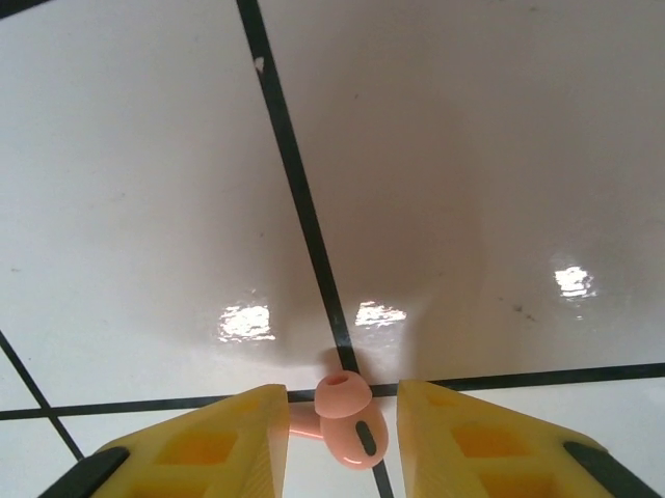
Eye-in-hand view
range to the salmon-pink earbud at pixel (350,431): 0.095 m
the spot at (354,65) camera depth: 0.072 m
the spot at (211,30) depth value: 0.073 m
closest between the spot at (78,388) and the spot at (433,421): the spot at (433,421)
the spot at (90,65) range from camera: 0.080 m
